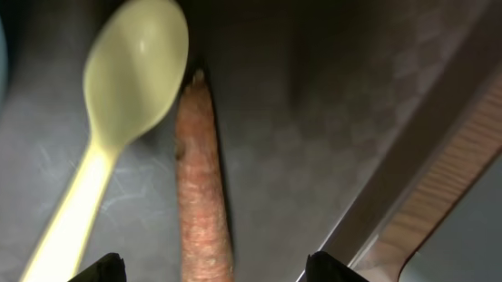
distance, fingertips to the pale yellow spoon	3 inches
